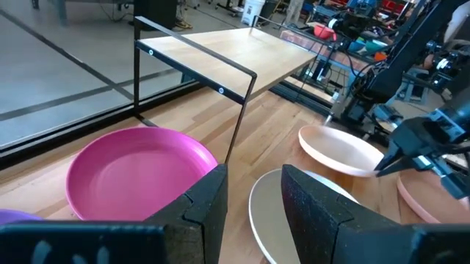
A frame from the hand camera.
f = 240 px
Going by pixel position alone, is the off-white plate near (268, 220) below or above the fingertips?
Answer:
Below
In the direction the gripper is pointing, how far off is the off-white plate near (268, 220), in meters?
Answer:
Around 0.182 meters
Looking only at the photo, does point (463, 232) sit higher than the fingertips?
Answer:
No
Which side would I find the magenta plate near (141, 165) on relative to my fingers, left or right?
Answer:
Left
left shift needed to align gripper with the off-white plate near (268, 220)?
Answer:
No
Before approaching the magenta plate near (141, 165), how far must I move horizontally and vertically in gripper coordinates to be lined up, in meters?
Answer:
Left: 0.153 meters / down: 0.110 meters
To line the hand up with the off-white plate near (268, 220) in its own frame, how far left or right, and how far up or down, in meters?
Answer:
Right: 0.035 meters / down: 0.177 meters
